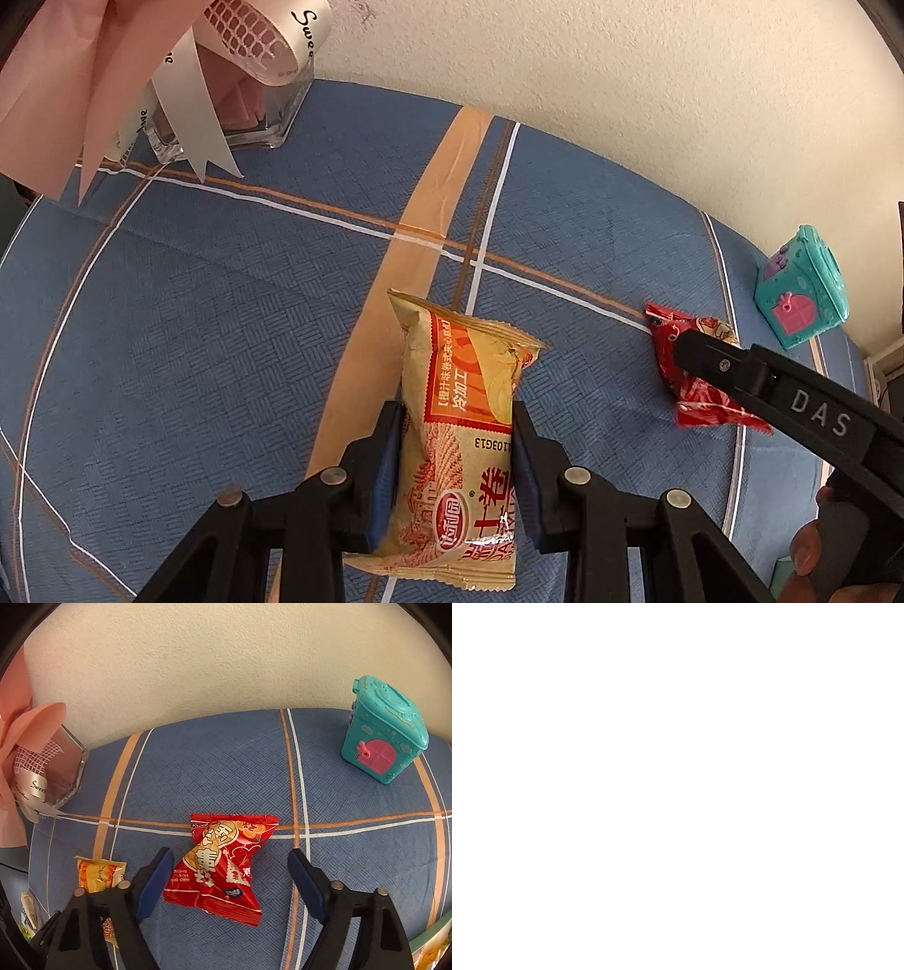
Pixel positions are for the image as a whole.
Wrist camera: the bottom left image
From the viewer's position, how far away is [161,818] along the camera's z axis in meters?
0.164

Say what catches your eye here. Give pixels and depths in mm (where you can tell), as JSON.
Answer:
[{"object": "glass vase", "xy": [70, 773]}, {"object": "red snack packet", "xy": [220, 869], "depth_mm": 94}, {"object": "teal toy house", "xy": [384, 733]}]

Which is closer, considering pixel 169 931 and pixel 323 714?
pixel 169 931

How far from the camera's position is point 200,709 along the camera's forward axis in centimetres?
24.5

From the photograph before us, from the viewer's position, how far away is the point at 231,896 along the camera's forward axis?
89mm

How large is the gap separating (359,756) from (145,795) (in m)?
0.232

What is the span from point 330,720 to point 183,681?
0.209 m

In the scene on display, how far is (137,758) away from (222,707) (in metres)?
0.149

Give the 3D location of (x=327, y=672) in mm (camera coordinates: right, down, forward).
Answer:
(138, -181, 162)

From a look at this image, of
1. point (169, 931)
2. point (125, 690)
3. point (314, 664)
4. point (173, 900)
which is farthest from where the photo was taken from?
point (125, 690)

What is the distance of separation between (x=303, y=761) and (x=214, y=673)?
0.169 metres

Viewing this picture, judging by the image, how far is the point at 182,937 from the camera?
116 millimetres

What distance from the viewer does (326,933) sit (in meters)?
0.042

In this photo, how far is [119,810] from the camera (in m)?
0.182

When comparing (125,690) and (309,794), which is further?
(125,690)

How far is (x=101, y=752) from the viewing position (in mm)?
250

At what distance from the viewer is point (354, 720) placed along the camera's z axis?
0.111 m

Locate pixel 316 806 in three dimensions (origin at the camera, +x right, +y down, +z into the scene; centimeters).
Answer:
(7.7, 0.4, 13.9)
